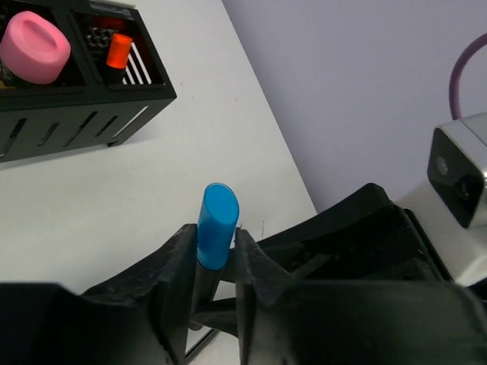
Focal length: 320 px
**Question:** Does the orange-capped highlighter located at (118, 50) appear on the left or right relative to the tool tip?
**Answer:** left

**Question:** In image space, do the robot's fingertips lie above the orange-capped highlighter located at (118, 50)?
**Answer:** no

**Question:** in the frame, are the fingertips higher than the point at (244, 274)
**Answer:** yes

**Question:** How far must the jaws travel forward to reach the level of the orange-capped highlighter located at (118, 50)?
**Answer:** 253mm

